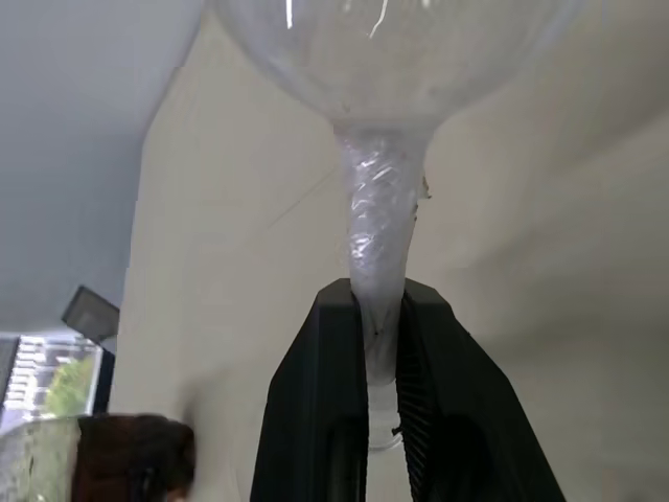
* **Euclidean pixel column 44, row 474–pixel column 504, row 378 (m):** 0.281
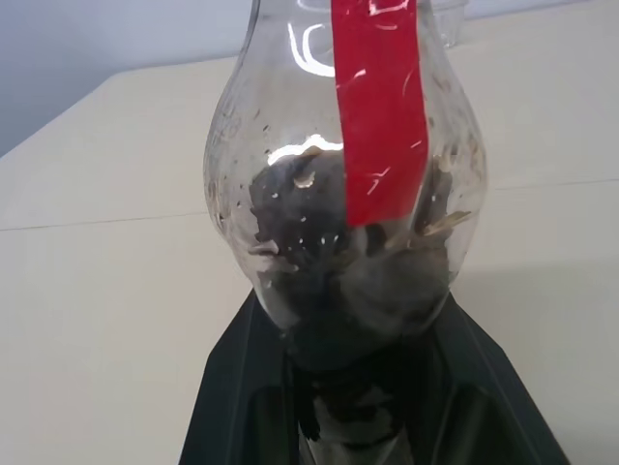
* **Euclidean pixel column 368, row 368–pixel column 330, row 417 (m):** 0.013
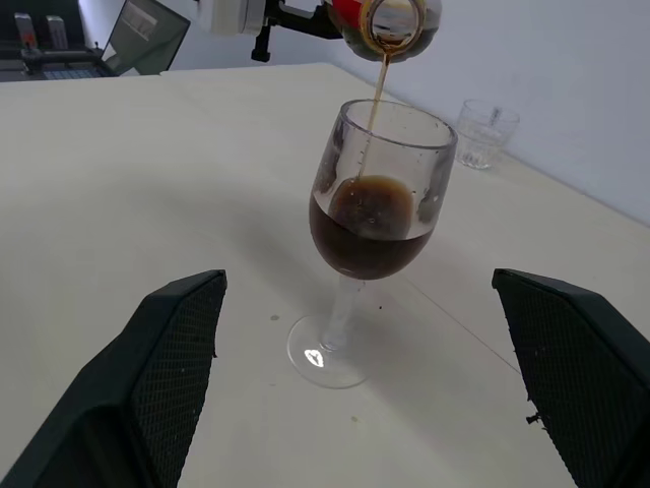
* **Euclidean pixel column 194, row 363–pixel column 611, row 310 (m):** 0.079
